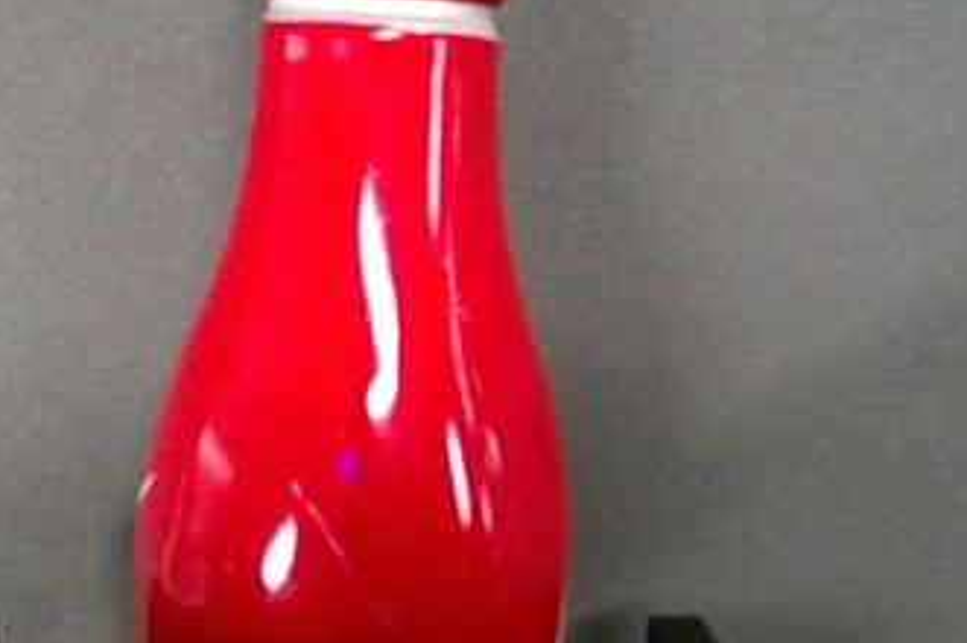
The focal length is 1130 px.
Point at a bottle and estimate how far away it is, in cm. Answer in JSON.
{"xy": [352, 521], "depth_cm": 11.9}
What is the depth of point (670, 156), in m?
0.152
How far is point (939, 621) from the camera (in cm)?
15.7
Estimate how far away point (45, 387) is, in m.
0.159
